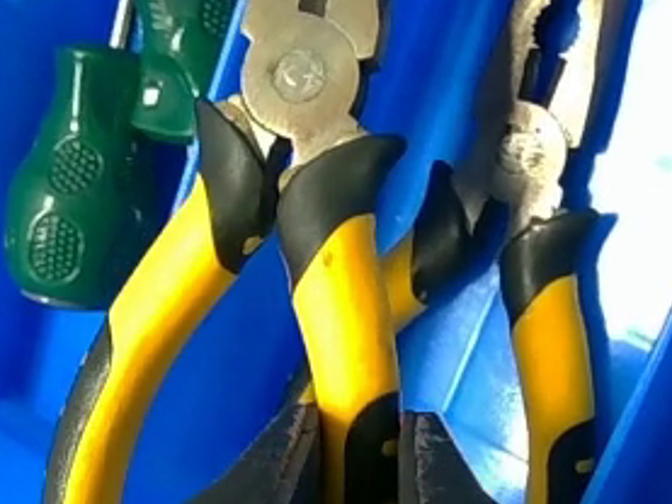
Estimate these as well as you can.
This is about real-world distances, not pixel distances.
> How much is the distance from the spot at (297,13) to the spot at (297,483)?
7.1 centimetres.
> Can you tell if the spot at (1,25) is more than 40 centimetres away from the camera? (Y/N)
N.
> Let me check the distance from the spot at (367,146) to the spot at (561,115).
5.1 centimetres.
> Which of the spot at (367,146) and the spot at (115,219) is at the front, depth-wise?
The spot at (367,146).
> What's the z-distance of the spot at (297,13) from the camera?
14.5 centimetres.
> How much farther from the camera is the spot at (561,115) than the spot at (297,483)?
6.6 centimetres.
> Estimate the camera's range to the spot at (508,308).
18.2 centimetres.
